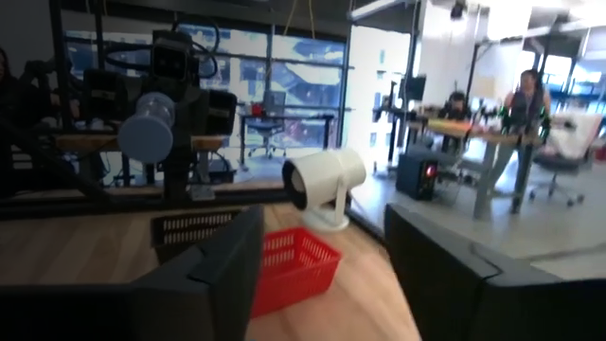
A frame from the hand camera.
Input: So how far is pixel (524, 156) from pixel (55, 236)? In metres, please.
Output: 3.536 meters
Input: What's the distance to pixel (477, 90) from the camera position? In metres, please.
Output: 3.075 meters
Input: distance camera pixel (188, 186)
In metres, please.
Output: 0.738 meters
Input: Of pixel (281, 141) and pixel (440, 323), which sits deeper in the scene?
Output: pixel (281, 141)
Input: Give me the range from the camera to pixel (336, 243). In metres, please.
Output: 0.583 meters
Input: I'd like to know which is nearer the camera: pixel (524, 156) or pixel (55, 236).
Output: pixel (55, 236)
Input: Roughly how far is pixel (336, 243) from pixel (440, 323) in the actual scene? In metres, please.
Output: 0.521 meters
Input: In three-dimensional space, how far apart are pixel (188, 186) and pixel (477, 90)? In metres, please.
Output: 3.207 meters
